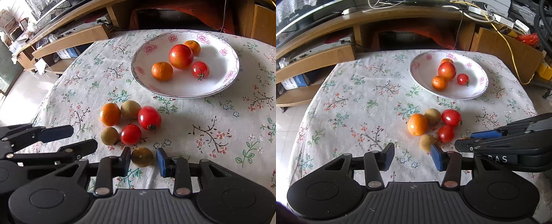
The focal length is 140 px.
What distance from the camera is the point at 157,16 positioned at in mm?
376

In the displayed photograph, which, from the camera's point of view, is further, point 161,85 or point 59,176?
point 161,85

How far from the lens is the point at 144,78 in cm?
21.4

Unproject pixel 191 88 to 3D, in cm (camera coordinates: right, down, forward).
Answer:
(8.0, -3.5, 19.2)

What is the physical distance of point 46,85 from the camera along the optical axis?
4.066 ft

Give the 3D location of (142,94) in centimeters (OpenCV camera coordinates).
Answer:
(0.7, -2.9, 22.6)

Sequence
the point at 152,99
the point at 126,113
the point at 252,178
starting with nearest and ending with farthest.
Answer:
1. the point at 252,178
2. the point at 126,113
3. the point at 152,99

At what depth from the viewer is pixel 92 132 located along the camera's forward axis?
0.708 ft

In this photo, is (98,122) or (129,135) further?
(98,122)

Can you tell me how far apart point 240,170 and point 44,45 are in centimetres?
91.9

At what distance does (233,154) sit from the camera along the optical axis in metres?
0.132

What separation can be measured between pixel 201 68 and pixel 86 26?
1.469ft

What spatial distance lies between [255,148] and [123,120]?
19.5cm

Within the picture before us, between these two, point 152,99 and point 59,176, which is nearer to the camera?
point 59,176

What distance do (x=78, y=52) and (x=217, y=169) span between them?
0.782 m

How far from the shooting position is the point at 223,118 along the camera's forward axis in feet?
0.522

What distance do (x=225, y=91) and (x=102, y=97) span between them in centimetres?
21.5

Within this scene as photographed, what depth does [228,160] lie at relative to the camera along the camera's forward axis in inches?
5.17

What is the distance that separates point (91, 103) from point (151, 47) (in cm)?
16.1

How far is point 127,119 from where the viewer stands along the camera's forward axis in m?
0.208

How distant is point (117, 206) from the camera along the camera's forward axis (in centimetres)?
4.5

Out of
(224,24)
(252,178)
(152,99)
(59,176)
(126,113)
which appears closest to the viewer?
(59,176)

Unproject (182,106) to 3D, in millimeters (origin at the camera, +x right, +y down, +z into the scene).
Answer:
(65, -9, 191)
